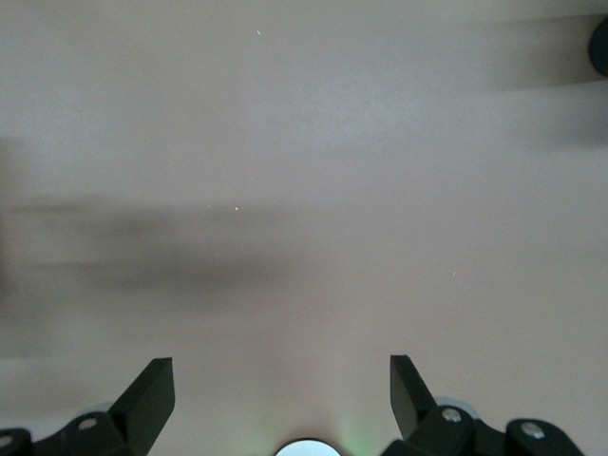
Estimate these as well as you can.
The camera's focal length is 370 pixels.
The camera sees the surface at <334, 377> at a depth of 0.681 m.
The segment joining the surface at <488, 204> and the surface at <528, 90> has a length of 0.188 m.
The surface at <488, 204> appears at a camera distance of 0.614 m.
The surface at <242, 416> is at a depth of 0.699 m.
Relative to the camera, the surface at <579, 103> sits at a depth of 0.580 m.
